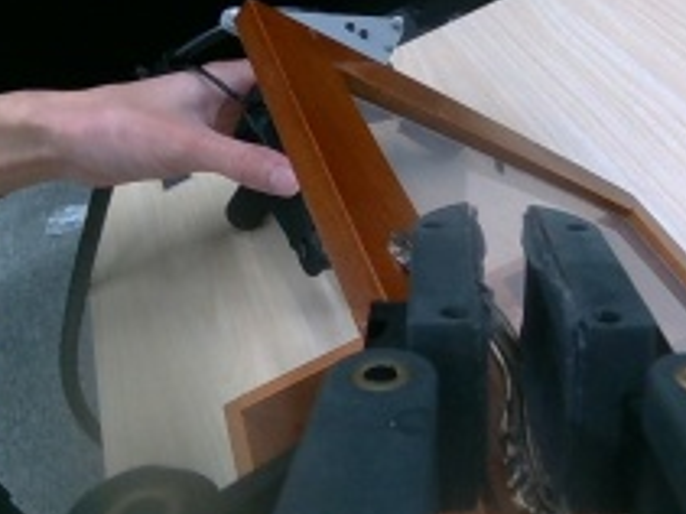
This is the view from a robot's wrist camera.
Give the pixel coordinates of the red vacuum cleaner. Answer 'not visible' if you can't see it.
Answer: not visible
